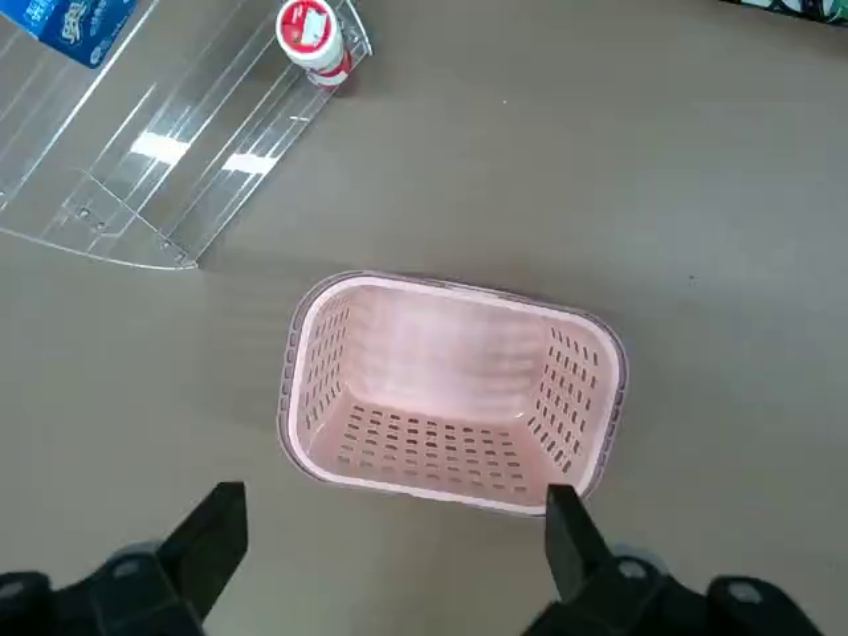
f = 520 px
* **physical length of the pink basket:** 299 millimetres
* **front-most of the pink basket, the small red-capped bottle:** the small red-capped bottle
* **width of the pink basket:** 200 millimetres
